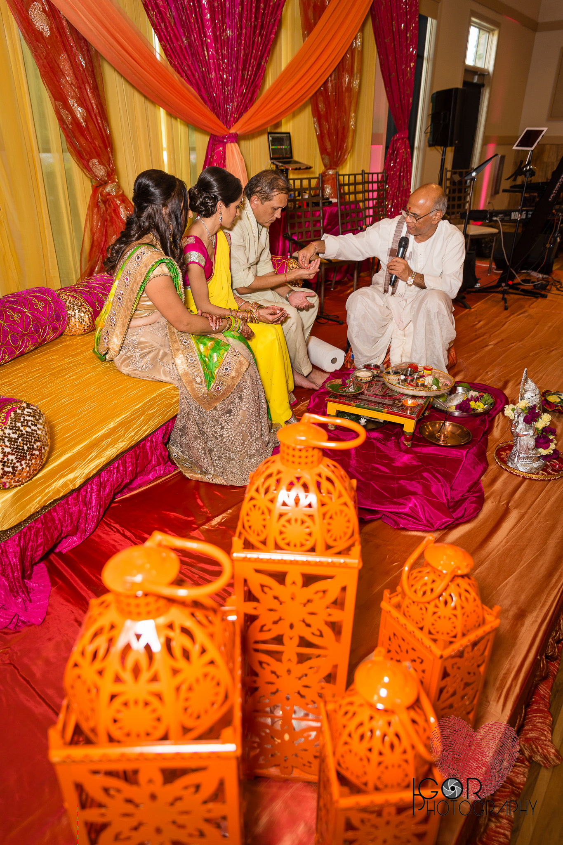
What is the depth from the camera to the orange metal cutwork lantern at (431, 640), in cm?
104.9
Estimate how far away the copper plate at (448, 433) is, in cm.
268.0
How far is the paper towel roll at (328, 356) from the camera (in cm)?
331.4
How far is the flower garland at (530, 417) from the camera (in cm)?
244.5
